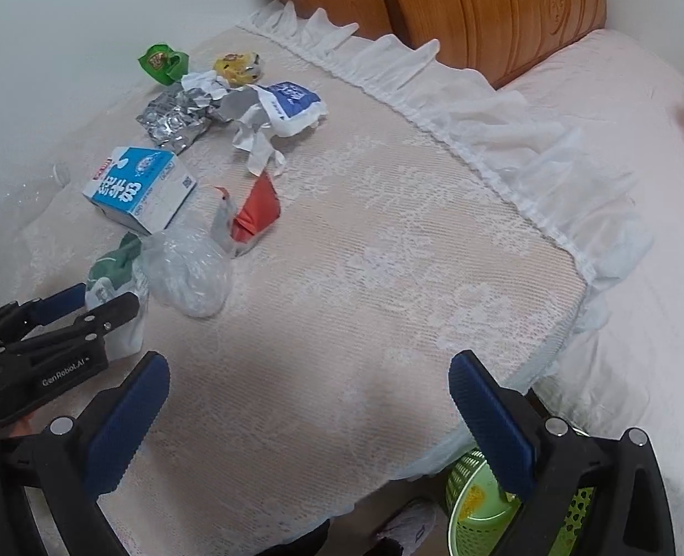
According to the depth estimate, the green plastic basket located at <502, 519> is 52.4 centimeters from the camera.
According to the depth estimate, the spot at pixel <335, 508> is 15.5 centimeters from the camera.
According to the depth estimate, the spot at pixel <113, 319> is 17.4 centimeters from the camera.
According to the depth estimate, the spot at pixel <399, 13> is 41.7 centimeters from the camera.
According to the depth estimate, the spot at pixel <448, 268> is 20.3 centimeters from the camera.
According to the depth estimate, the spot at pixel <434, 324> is 19.1 centimeters from the camera.
